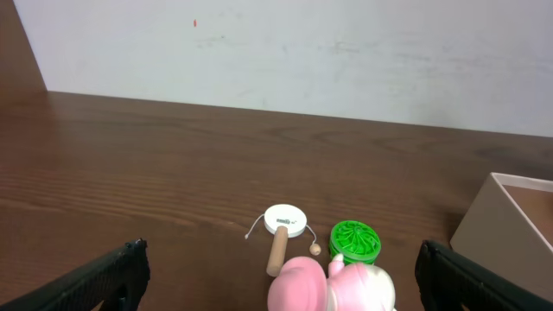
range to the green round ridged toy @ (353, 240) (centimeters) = 29
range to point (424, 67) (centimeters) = 54
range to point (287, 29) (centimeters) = 52
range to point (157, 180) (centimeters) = 39
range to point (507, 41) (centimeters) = 50
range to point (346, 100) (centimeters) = 59
